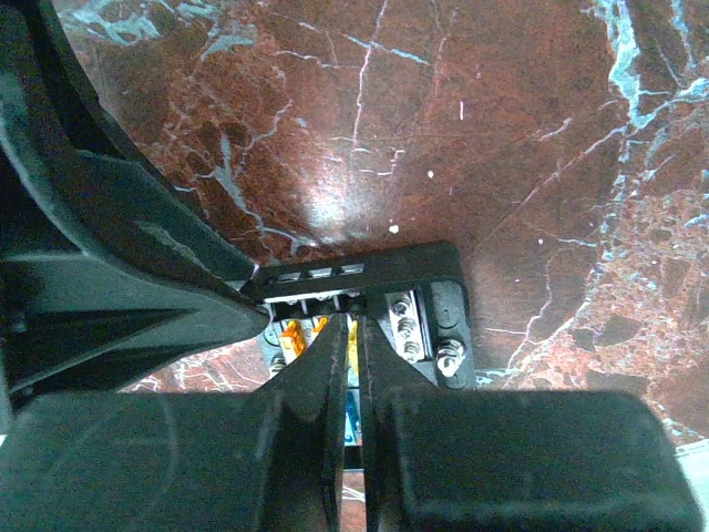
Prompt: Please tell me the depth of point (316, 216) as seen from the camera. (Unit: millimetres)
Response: 168 millimetres

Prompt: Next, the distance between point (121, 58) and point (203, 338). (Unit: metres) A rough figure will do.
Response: 0.10 metres

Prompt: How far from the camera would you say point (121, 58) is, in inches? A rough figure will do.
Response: 6 inches

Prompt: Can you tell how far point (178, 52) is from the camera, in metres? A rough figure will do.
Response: 0.15 metres

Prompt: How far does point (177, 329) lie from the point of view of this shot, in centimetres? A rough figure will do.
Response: 12 centimetres

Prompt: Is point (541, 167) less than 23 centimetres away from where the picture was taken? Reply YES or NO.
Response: YES

